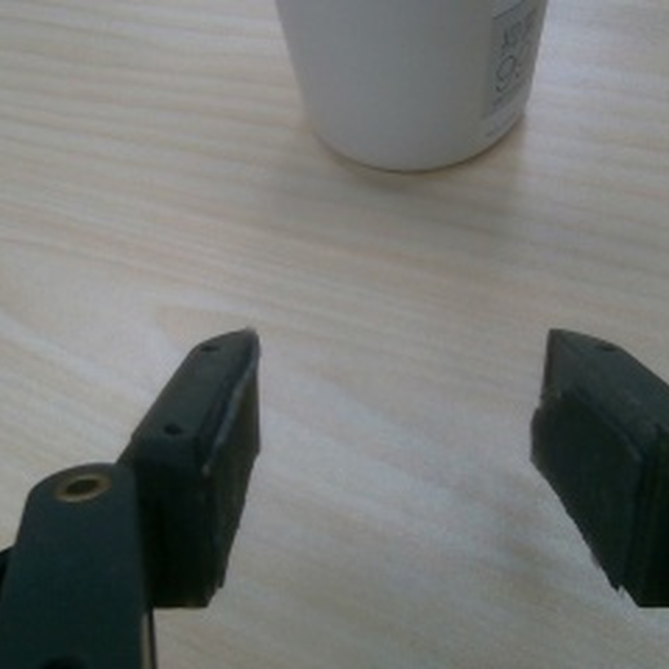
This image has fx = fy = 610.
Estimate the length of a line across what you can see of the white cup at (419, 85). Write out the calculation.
Physical size ≈ 6.5 cm
Endpoints: (299, 85), (531, 85)
Size in the image = 531 - 299 = 232 px
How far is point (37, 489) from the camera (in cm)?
6.5
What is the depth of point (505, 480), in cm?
13.8
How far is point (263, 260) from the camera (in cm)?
17.6
